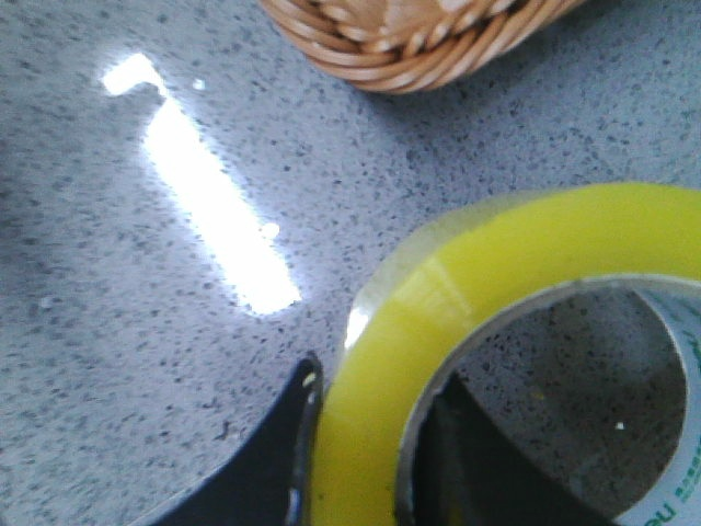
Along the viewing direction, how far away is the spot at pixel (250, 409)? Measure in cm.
20cm
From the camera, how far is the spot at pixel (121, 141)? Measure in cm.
19cm
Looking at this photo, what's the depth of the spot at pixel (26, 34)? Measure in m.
0.19m
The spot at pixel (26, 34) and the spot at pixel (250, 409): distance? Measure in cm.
16cm
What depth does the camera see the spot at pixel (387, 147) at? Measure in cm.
19cm
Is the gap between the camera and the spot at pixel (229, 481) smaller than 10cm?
yes
